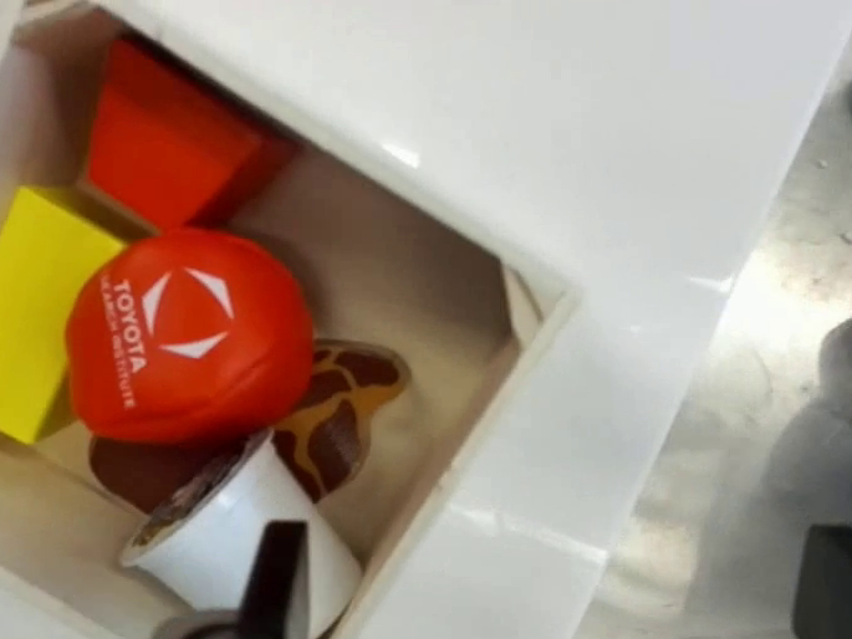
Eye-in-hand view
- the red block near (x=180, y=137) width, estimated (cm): 4.4
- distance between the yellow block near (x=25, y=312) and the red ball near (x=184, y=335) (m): 0.056
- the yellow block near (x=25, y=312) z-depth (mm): 245
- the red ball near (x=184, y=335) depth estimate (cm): 21.9
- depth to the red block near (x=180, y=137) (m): 0.234
